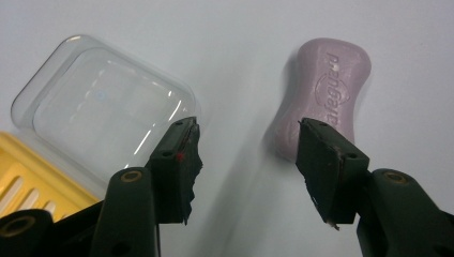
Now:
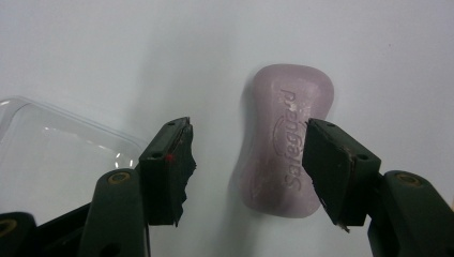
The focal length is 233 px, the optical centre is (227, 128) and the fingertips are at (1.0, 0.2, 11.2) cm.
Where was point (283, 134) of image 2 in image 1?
[324, 88]
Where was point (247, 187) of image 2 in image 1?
[286, 131]
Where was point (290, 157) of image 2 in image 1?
[329, 108]
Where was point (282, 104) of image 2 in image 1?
[326, 64]
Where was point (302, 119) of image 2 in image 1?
[343, 79]
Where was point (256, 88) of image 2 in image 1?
[301, 54]
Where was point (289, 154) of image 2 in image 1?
[328, 105]
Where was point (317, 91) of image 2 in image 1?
[358, 58]
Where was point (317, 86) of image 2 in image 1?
[358, 54]
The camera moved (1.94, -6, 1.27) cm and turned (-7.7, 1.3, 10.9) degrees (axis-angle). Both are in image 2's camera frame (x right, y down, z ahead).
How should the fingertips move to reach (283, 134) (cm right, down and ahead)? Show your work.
Match in image 1: (324, 88)
Lens distortion: small
Corrected for the turn = (324, 88) rotated by (7.7, -1.3, -10.9) degrees = (309, 38)
Disparity in y = 38 − 134 = -96 px
Pixels from centre = 38 − 128 = -90 px
Depth = (focal length × move down − pixels from centre × move ahead) ÷ disparity = (233 × (-6) − (-90) × 1.27) ÷ (-96) = (-1398 − (-114.3)) ÷ (-96) = -1283.7 ÷ (-96) = 13.4 cm
Right of the camera = (x − centre x) × depth ÷ focal length = (283 − 227) × 13.4 ÷ 233 = 3.2 cm
Down from the camera = (y − centre y) × depth ÷ focal length = (134 − 128) × 13.4 ÷ 233 = 0.3 cm
From the fingertips = (right, down, depth) − fingertips = (3.2, 0.3, 13.4) − (1.0, 0.2, 11.2) = (2.2, 0.1, 2.2) cm
Between the fingers? no
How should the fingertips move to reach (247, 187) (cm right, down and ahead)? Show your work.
Match in image 1: (286, 131)
Lens distortion: small
Corrected for the turn = (286, 131) rotated by (7.7, -1.3, -10.9) degrees = (278, 89)
Disparity in y = 89 − 187 = -98 px
Pixels from centre = 89 − 128 = -39 px
Depth = (focal length × move down − pixels from centre × move ahead) ÷ disparity = (233 × (-6) − (-39) × 1.27) ÷ (-98) = (-1398 − (-49.53)) ÷ (-98) = -1348.47 ÷ (-98) = 13.8 cm
Right of the camera = (x − centre x) × depth ÷ focal length = (247 − 227) × 13.8 ÷ 233 = 1.2 cm
Down from the camera = (y − centre y) × depth ÷ focal length = (187 − 128) × 13.8 ÷ 233 = 3.5 cm
From the fingertips = (right, down, depth) − fingertips = (1.2, 3.5, 13.8) − (1.0, 0.2, 11.2) = (0.2, 3.3, 2.6) cm
Between the fingers? no
